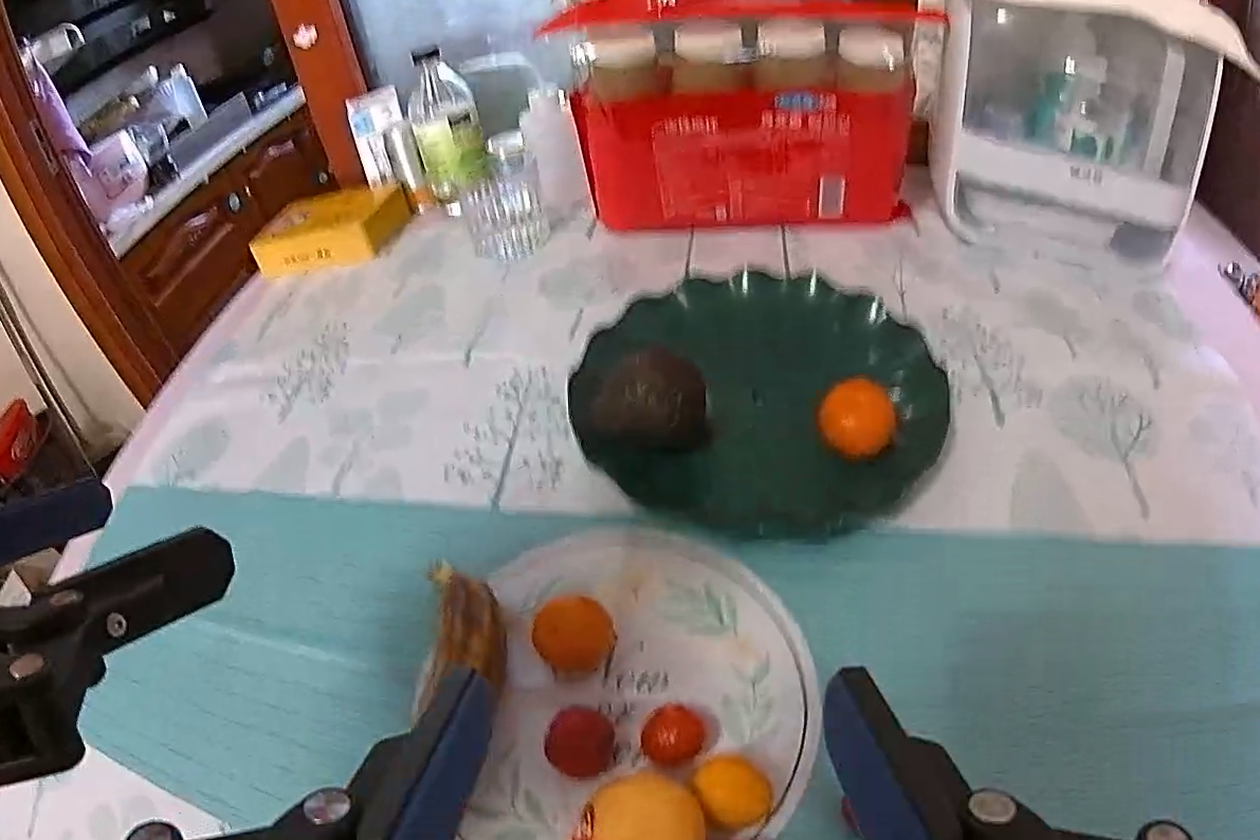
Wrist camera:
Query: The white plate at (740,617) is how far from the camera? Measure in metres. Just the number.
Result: 0.327
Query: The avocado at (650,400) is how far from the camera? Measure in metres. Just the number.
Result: 0.357
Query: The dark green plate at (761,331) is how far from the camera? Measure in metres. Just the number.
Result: 0.445
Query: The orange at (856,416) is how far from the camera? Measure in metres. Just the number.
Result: 0.353
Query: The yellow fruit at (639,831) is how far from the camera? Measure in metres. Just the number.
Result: 0.225
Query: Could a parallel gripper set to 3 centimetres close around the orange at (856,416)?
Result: No
